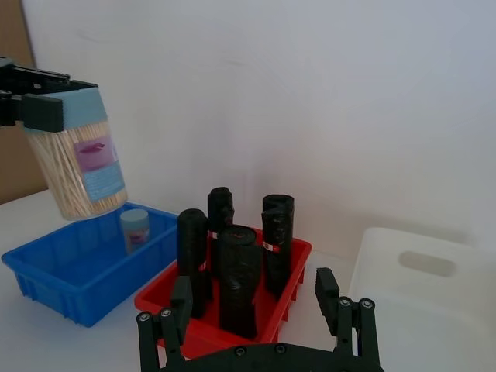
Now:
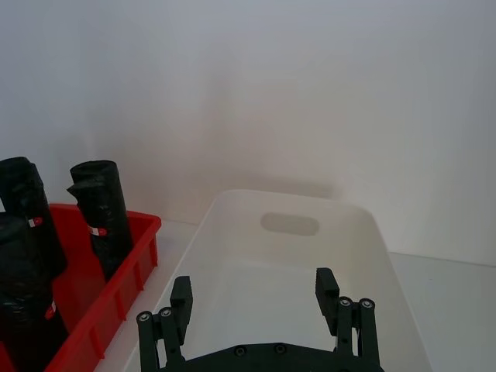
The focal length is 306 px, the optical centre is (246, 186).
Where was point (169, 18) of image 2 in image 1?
[334, 90]
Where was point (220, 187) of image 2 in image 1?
[355, 225]
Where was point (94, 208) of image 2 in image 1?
[274, 230]
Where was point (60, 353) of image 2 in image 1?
[268, 329]
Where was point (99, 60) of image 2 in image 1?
[272, 118]
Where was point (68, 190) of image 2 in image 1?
[261, 214]
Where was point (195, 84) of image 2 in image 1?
[347, 139]
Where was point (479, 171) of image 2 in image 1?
out of view
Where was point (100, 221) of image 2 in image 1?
[276, 240]
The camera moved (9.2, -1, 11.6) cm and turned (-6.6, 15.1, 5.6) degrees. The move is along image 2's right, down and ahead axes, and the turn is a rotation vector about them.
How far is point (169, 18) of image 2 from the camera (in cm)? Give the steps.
Same point in image 1: (334, 90)
Lens distortion: small
Without the rotation = (334, 90) rotated by (6.6, -15.1, -5.6) degrees = (242, 49)
Parallax in x = 242 − 169 = 73 px
Pixels from centre = 242 − 246 = -4 px
Depth = (focal length × move right − pixels from centre × move ahead) / parallax = (306 × 9.2 − (-4) × 11.6) / 73 = (2815.2 − (-46.4)) / 73 = 2861.6 / 73 = 39.2 cm
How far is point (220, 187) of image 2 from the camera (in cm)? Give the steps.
Same point in image 1: (355, 225)
Lens distortion: small
Without the rotation = (355, 225) rotated by (6.6, -15.1, -5.6) degrees = (271, 182)
Parallax in x = 271 − 220 = 51 px
Pixels from centre = 271 − 246 = 25 px
Depth = (focal length × move right − pixels from centre × move ahead) / parallax = (306 × 9.2 − 25 × 11.6) / 51 = (2815.2 − 290) / 51 = 2525.2 / 51 = 49.5 cm
